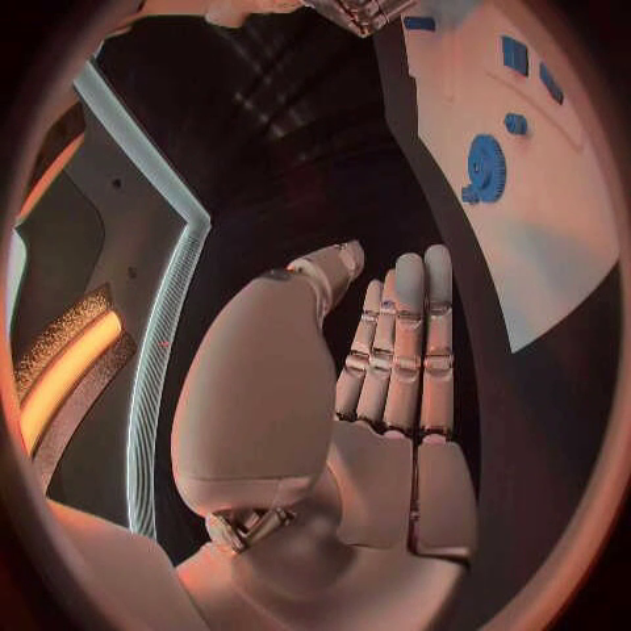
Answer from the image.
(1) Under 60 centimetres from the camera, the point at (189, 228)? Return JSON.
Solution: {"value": false}
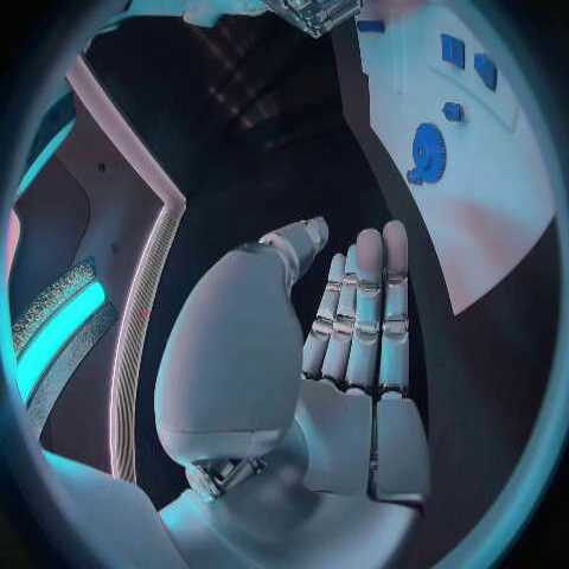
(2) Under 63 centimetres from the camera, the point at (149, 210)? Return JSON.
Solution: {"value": false}
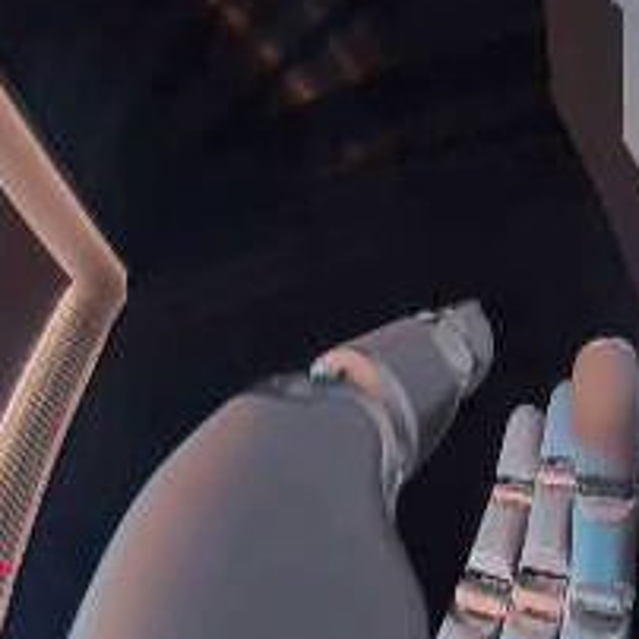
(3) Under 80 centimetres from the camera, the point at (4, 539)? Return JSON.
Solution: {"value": false}
